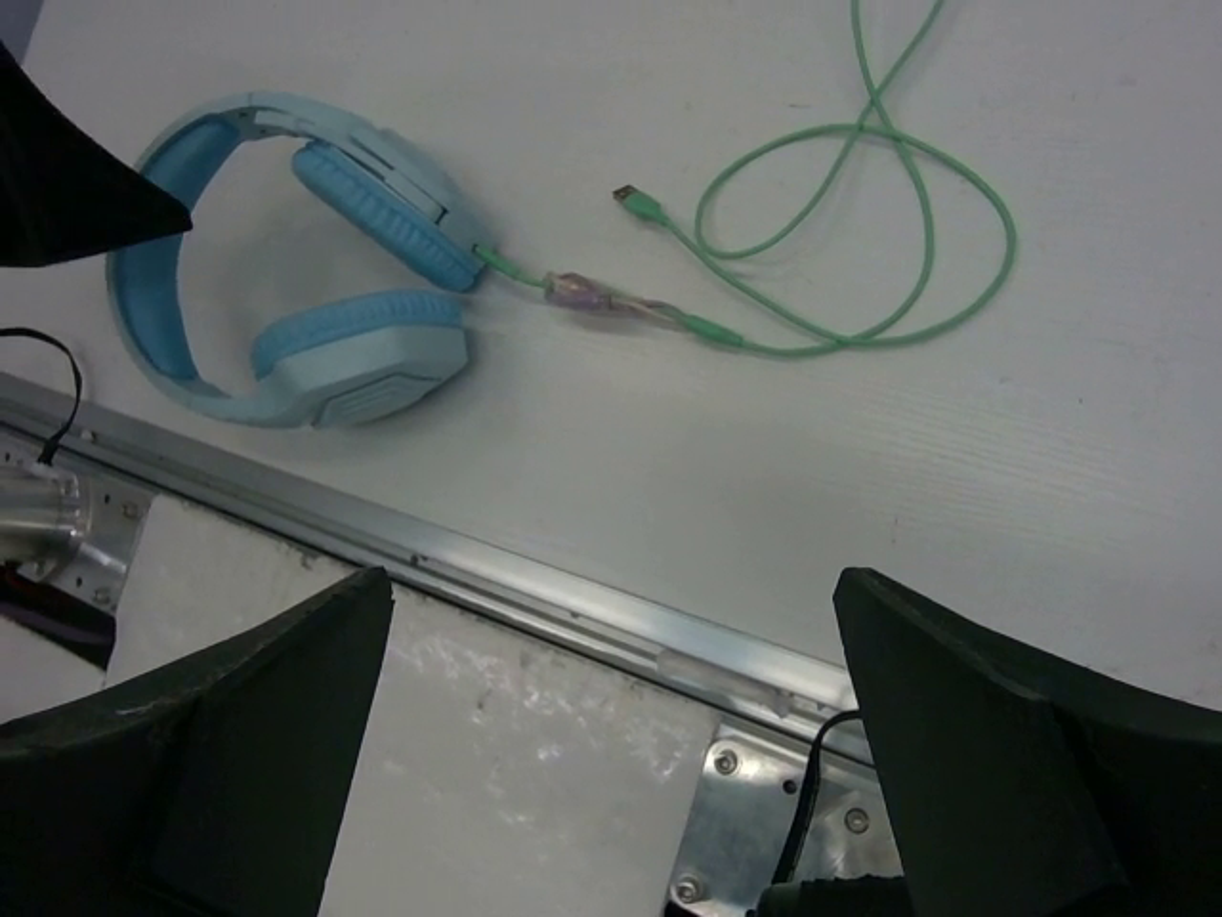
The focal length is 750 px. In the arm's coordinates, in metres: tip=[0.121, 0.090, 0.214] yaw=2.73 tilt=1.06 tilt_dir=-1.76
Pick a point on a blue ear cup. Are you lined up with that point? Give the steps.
Blue ear cup: pixel (325, 170)
Going straight down, the gripper lands at: (785, 592)
Offset right in the image ≈ -0.211 m
Offset up in the image ≈ 0.216 m
Image right, in the arm's axes = (cos(yaw), sin(yaw)) = (cos(2.73), sin(2.73)) = (-0.916, 0.400)
Image up, in the arm's axes = (-sin(yaw), cos(yaw)) = (-0.400, -0.916)
Move = offset right × image right + offset up × image up = -0.211 × (-0.916, 0.400) + 0.216 × (-0.400, -0.916) = (0.107, -0.282) m
Target = tip + move = (0.121, 0.090) + (0.107, -0.282) = (0.228, -0.192) m
Distance to move = √(0.107² + (-0.282)²) = 0.302 m
Lined up (within 0.02 m)? 0.302 ≥ 0.02, so no
